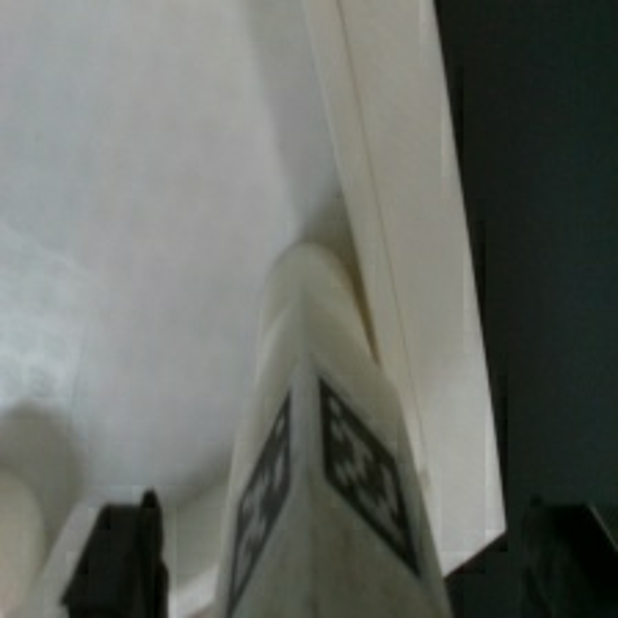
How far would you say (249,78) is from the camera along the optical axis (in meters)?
0.13

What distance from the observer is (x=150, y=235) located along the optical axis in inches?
5.33

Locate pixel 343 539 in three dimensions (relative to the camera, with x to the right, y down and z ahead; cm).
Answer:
(0.5, 2.0, 6.7)

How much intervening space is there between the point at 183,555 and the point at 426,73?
4.29 inches

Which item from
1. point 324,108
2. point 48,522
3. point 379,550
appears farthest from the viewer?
point 48,522

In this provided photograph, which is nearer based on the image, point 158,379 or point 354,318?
point 354,318

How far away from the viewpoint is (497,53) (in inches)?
5.27

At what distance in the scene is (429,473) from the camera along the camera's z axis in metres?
0.13

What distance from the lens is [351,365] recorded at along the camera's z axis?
0.10 meters

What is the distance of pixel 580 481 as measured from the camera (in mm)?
170

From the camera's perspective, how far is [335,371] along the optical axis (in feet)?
0.32

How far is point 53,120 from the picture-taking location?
0.13 meters

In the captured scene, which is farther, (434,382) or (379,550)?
(434,382)

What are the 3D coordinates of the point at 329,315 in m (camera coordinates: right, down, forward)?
(0.004, 0.002, 0.111)

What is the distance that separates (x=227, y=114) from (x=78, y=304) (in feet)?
0.19

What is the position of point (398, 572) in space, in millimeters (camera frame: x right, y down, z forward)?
(14, 25, 71)

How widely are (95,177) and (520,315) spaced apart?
0.464ft

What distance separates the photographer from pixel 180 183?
133mm

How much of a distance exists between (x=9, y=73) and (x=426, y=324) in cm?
12.4

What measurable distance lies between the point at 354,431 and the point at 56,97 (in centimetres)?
10.2

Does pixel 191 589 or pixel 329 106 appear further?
pixel 191 589

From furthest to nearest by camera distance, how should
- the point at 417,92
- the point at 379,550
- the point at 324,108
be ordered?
the point at 324,108 > the point at 417,92 > the point at 379,550

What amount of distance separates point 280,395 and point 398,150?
4.7 cm
